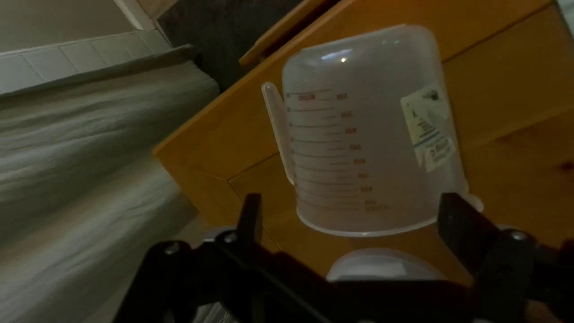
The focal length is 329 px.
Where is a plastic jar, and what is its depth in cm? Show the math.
Location: (368, 179)
Endpoints: (341, 39), (396, 234)
Apparent size = sqrt((396 - 341)**2 + (234 - 39)**2) = 203 px
Physical size ~ 12.8 cm
Depth = focal length * physical size / apparent size = 329 * 12.8 / 203 = 20.7 cm
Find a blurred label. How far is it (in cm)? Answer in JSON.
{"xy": [428, 127], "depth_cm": 20.2}
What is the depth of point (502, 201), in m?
0.306
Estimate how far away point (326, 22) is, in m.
0.284
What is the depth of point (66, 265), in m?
0.675
